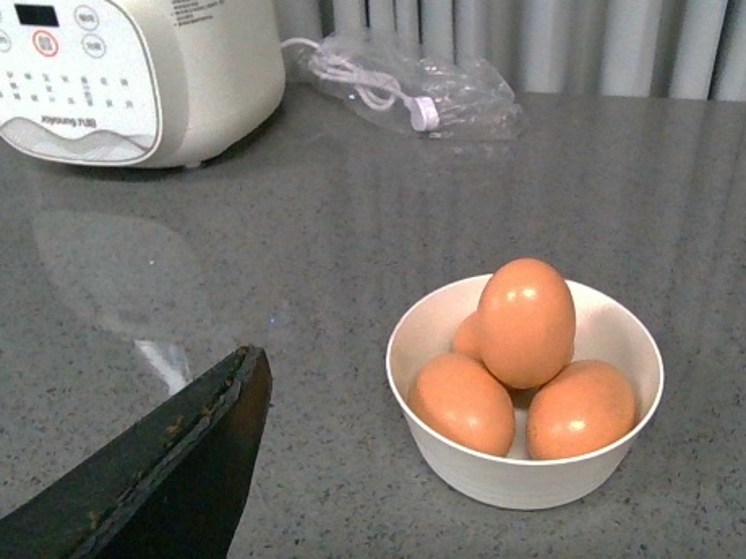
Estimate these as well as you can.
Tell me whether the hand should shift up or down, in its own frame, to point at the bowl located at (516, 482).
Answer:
down
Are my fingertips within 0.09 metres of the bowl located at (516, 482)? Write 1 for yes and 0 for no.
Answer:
0
